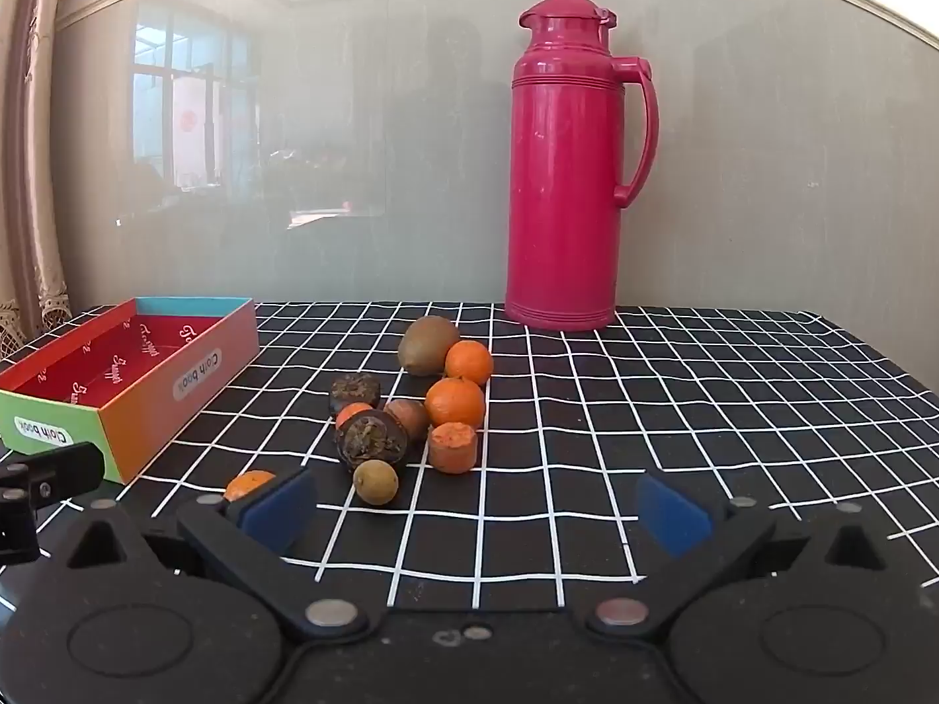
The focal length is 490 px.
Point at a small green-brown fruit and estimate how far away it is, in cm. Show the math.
Location: (376, 482)
Opposite edges: (369, 461), (383, 505)
Size in pixels = √((383 - 369)² + (505 - 461)²) = 46 px
True size ≈ 2.6 cm
Depth = focal length × true size / size in pixels = 490 × 2.6 / 46 = 27.7 cm
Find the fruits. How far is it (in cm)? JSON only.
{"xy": [456, 404], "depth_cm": 32.3}
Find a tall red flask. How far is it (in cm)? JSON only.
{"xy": [562, 170], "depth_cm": 48.7}
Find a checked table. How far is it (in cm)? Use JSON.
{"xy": [688, 434], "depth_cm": 33.9}
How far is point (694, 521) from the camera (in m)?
0.091
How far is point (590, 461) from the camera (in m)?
0.310
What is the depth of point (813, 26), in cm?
48.1
